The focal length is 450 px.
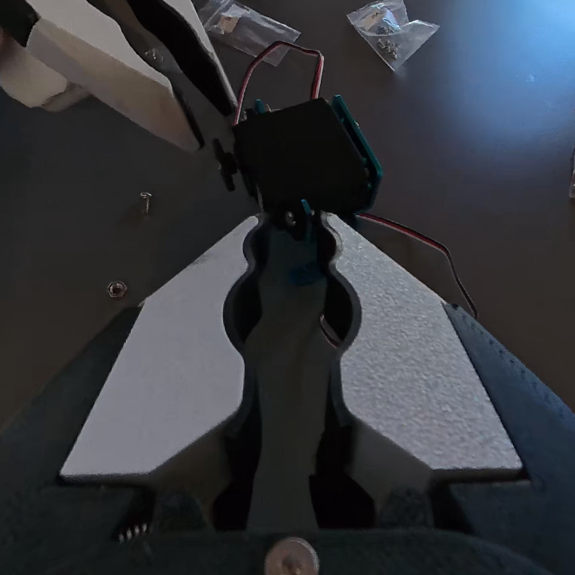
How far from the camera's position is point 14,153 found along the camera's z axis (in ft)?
0.676

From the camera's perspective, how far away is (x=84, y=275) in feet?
0.612

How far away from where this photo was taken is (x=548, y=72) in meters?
0.326

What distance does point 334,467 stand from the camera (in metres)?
0.172

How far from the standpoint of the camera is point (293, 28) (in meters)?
0.290

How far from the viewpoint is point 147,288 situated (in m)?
0.190

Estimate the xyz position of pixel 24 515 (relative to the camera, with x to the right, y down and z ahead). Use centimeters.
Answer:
(-3.4, 2.9, 6.2)

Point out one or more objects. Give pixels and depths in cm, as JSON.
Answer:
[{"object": "servo", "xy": [298, 161], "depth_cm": 16.1}]

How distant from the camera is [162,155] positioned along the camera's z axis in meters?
0.222

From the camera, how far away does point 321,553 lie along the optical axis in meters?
0.054
